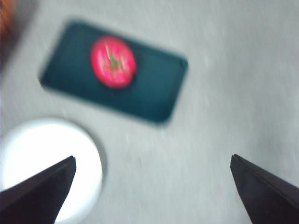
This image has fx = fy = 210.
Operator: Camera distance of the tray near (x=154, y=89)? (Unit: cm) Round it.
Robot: 43
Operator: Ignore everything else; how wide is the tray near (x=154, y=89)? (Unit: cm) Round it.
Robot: 15
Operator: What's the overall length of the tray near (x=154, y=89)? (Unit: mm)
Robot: 260
